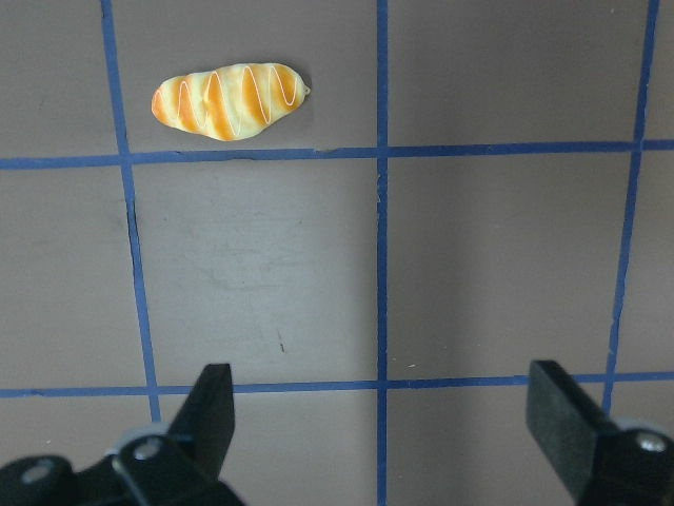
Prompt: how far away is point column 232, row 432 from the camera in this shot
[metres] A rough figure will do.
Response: Around 0.14 metres.

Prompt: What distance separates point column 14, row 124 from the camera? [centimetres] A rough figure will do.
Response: Around 45 centimetres.

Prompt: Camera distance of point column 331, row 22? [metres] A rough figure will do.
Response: Around 0.43 metres.

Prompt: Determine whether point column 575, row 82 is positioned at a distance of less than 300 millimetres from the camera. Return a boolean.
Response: False

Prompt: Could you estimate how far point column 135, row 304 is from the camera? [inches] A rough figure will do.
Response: Around 19 inches.

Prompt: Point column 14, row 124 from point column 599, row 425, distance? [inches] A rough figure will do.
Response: Around 20 inches.

